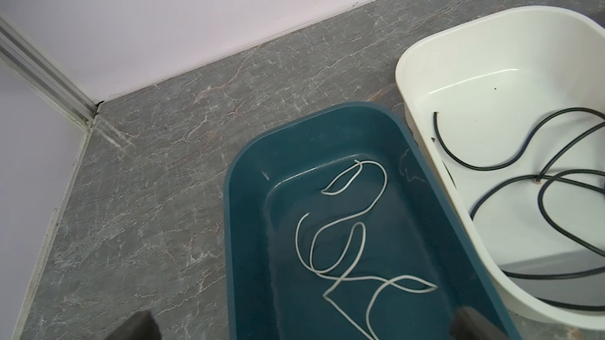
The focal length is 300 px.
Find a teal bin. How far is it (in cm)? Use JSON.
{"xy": [249, 266], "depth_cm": 25.2}
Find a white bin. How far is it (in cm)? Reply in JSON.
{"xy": [418, 50], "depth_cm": 29.4}
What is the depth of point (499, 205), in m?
0.253
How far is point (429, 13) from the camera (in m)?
0.413
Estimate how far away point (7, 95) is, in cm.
44.6
